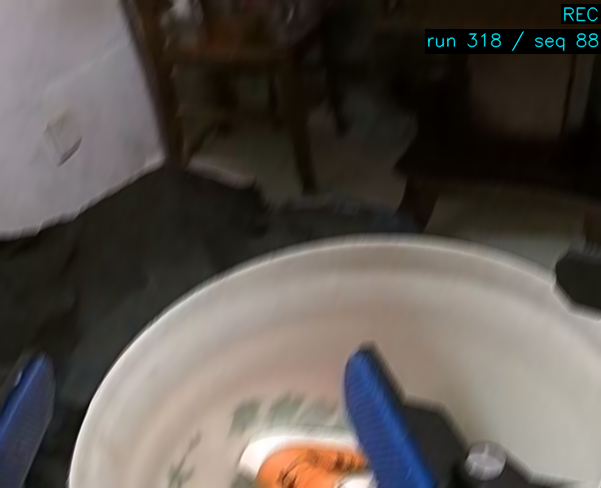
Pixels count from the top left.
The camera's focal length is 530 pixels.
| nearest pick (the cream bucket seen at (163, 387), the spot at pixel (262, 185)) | The cream bucket seen at (163, 387) |
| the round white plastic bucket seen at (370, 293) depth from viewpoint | 11.3in |
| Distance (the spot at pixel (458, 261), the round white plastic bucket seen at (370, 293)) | 2.0in |
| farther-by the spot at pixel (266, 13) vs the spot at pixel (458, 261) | 46.8in |
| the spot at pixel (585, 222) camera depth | 39.6in |
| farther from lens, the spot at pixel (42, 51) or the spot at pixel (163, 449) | The spot at pixel (42, 51) |
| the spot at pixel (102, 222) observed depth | 41.7in |
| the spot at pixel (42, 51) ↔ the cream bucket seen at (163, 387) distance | 39.8in |
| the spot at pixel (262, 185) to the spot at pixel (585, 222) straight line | 32.8in |
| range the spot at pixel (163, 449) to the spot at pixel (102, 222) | 34.8in |
